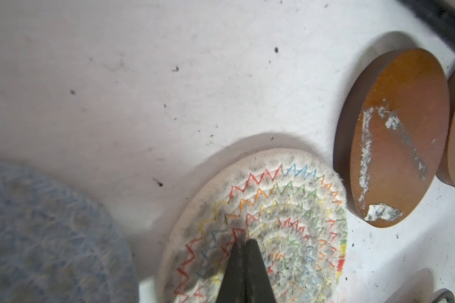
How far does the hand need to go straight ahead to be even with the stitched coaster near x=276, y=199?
Approx. 1.6 centimetres.
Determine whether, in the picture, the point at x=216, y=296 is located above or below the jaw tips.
Below.
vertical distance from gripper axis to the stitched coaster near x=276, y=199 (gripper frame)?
Up by 1.6 centimetres.
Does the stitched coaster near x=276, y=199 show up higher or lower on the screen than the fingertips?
Higher.
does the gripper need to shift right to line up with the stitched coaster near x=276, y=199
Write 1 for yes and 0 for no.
1
